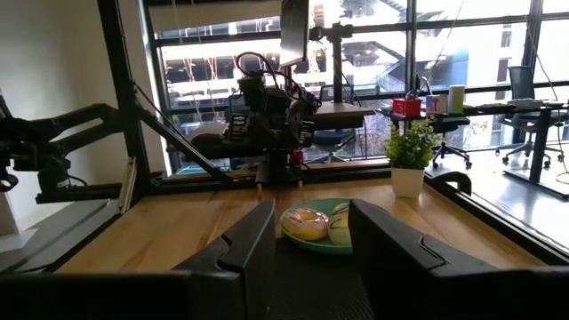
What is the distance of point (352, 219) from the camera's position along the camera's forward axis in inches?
4.01

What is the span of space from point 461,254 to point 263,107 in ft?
1.890

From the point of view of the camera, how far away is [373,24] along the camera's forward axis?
3300 millimetres

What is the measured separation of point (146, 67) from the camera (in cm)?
295.5

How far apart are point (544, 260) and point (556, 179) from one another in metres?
3.284

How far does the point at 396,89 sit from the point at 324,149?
114.6 centimetres

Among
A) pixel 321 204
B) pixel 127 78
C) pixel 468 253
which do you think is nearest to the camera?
pixel 468 253

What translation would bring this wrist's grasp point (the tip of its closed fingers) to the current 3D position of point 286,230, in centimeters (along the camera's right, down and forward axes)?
(-1.5, 9.9, 38.0)

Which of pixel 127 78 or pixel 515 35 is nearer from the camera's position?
pixel 127 78

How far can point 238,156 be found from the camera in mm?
1073

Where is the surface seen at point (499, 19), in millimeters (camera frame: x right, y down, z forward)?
(2425, -1644, 3307)

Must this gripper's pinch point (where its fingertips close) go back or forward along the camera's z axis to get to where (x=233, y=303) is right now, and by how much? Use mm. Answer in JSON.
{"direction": "back", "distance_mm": 56}

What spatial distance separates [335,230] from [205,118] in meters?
3.205

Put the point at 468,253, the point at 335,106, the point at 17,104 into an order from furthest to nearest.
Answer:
the point at 17,104 > the point at 335,106 > the point at 468,253

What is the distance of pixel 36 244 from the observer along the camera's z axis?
225.5cm

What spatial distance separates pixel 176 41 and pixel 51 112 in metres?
1.414

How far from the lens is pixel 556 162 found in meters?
3.083

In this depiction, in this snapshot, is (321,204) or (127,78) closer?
(321,204)

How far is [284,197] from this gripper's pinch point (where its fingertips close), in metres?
0.585

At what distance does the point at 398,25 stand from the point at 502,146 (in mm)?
1945

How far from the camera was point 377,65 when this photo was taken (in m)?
3.395

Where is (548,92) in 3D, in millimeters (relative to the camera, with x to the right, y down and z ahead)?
(3106, -822, 3437)

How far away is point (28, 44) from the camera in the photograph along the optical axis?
244.9 cm

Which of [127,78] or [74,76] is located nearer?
[127,78]

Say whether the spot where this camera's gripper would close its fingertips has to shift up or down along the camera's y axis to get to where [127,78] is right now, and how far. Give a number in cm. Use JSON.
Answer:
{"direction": "up", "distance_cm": 21.8}

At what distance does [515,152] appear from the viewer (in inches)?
131.23

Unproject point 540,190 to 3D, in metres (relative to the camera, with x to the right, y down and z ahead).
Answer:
(2.334, 0.272, 2.654)
